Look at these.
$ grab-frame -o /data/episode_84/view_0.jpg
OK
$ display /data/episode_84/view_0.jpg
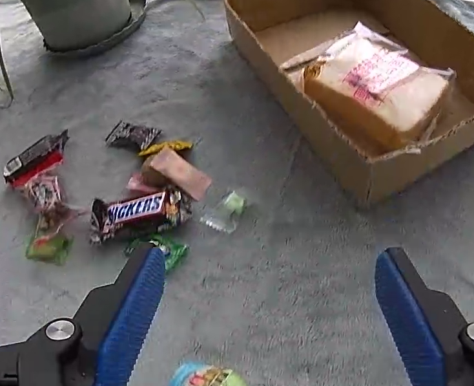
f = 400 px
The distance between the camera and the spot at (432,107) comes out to 27.6cm.
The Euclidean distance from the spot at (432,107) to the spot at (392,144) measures 4.6cm.
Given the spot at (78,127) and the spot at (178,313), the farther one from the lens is the spot at (78,127).
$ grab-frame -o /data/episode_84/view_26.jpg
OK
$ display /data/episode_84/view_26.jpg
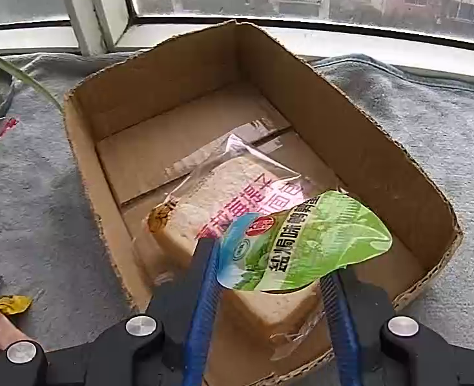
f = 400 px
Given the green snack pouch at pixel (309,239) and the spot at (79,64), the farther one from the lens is the spot at (79,64).
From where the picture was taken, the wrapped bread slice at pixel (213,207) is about 23.2cm away.
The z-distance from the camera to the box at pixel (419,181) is 21.6cm.
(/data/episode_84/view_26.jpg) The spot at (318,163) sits 29.7cm from the camera.
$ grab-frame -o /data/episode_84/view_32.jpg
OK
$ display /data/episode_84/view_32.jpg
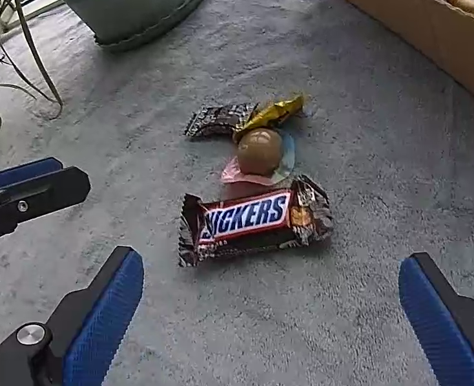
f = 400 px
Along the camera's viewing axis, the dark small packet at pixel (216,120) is 25.9cm out.
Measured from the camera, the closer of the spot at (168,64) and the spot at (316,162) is the spot at (316,162).
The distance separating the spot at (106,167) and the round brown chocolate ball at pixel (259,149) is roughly 13.9cm.
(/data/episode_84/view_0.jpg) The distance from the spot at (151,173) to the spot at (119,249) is 6.6cm.
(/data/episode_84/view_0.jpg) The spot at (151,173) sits 31.6cm from the camera.
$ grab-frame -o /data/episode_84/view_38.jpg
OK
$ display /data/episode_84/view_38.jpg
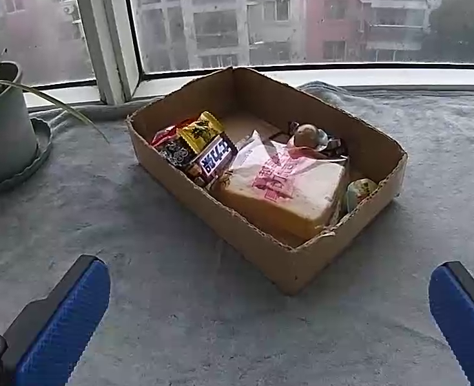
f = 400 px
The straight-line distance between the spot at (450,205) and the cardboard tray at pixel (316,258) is 17.6cm.
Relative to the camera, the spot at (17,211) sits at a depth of 41.5cm.
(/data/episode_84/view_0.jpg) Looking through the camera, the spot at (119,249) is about 29.8cm away.
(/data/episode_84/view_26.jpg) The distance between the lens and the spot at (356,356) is 7.3cm.
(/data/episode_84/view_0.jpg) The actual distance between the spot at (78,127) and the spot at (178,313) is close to 22.4cm.
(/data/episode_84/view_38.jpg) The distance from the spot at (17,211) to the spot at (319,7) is 46.6cm.
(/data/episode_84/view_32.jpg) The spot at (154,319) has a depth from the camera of 21.4cm.
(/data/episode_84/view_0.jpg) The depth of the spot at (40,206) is 29.8cm.
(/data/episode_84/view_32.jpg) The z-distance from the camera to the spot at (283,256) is 20.0cm.
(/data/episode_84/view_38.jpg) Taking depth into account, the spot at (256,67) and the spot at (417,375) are 45.3cm apart.
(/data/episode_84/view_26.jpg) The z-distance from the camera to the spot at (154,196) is 29.4cm.
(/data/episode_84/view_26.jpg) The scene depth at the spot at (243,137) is 31.6cm.
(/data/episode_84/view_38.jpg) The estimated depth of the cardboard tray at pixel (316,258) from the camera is 30.6cm.
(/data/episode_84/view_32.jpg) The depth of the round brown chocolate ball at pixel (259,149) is 22.2cm.
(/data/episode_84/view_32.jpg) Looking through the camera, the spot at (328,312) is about 17.6cm away.
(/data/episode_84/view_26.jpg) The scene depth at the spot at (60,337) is 23.6cm.
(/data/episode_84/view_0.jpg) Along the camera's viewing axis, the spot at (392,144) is 27.8cm out.
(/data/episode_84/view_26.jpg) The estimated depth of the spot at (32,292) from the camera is 25.7cm.
